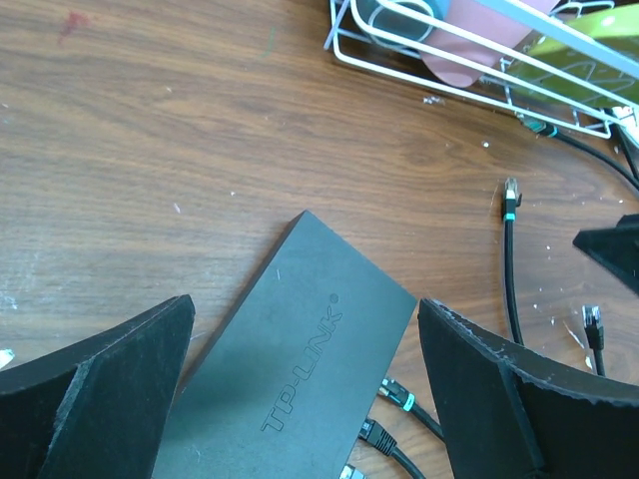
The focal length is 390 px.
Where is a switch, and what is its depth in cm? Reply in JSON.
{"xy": [300, 369], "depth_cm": 21.5}
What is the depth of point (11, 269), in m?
0.19
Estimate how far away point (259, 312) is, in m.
0.21
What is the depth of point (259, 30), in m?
0.29
